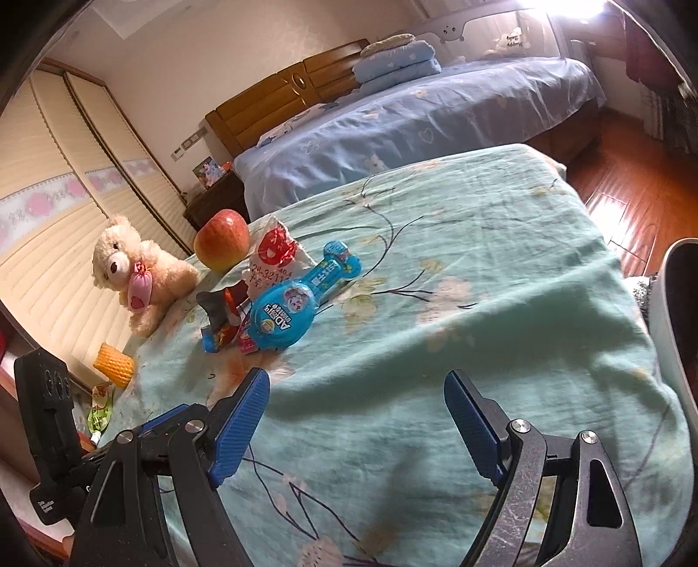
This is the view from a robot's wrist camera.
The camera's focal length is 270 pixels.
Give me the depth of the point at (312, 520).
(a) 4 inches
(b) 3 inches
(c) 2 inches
(a) 4 inches

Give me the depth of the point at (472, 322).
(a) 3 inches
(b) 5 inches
(b) 5 inches

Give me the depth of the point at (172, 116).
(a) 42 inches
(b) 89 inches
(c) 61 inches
(c) 61 inches

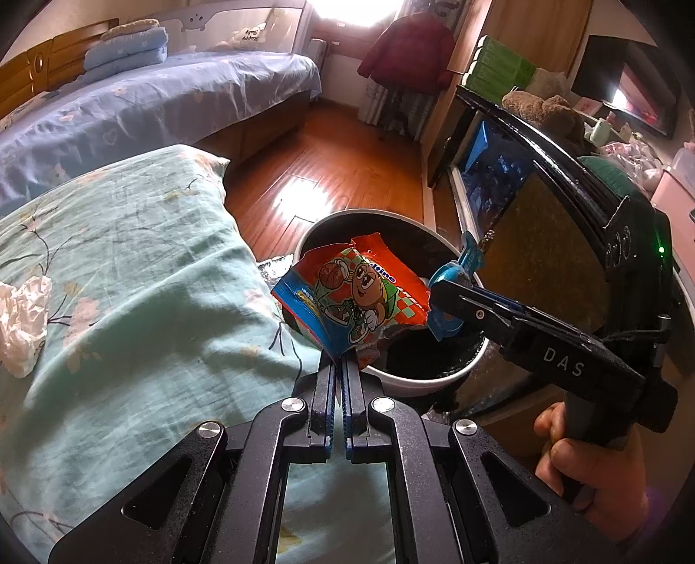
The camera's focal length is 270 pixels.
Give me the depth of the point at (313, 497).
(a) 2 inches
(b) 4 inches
(b) 4 inches

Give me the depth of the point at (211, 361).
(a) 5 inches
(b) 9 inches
(a) 5 inches

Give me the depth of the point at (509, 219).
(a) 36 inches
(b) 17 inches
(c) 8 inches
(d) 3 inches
(b) 17 inches

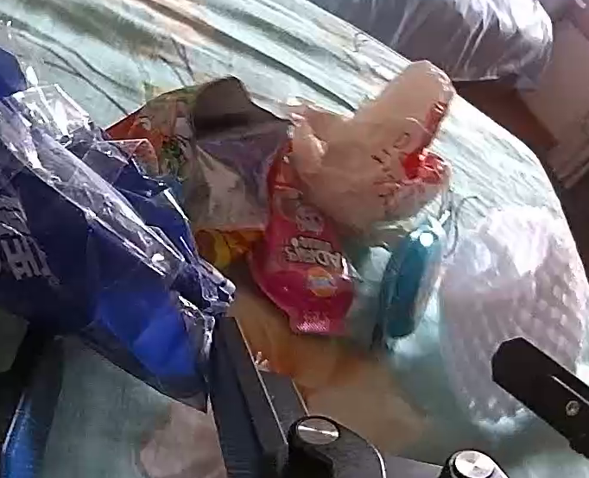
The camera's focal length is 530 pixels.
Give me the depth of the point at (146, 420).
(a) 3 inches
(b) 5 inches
(b) 5 inches

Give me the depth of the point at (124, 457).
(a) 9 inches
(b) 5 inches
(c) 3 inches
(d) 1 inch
(b) 5 inches

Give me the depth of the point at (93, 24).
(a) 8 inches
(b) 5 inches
(a) 8 inches

